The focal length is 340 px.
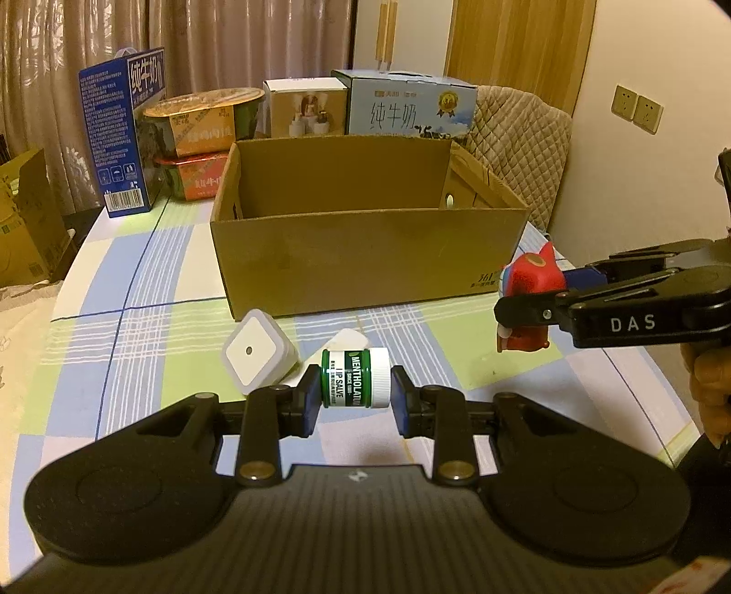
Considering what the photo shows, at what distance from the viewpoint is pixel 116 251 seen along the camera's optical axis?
426 millimetres

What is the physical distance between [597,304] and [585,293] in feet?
0.058

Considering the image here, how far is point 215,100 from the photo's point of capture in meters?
0.440

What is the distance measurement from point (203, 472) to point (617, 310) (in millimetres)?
148

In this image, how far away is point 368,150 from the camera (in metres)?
0.465

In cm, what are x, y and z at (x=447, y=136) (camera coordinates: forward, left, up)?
(62.4, -18.0, 30.9)

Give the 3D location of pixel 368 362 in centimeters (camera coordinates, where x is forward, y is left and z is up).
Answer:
(14.3, -0.4, -3.0)

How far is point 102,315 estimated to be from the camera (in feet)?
1.105

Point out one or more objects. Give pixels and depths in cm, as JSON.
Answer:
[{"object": "white square plug-in light", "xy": [258, 352], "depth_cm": 28.2}, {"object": "quilted chair", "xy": [521, 136], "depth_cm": 76.5}, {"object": "figurine", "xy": [532, 278], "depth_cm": 17.8}, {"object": "white carton", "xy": [306, 107], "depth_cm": 50.1}, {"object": "small green Mentholatum lip-salve jar", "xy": [355, 376], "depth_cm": 13.9}, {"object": "open cardboard box", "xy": [365, 261], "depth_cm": 33.5}]

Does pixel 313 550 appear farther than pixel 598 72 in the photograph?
No

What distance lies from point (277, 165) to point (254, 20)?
1130 mm

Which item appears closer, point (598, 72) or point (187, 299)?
point (187, 299)

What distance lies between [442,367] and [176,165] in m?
0.483

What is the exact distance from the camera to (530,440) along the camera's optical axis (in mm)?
66

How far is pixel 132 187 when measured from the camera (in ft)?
1.523

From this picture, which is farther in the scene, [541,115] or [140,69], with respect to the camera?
[541,115]

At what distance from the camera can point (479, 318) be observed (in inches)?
15.33

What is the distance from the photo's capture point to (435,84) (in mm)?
536
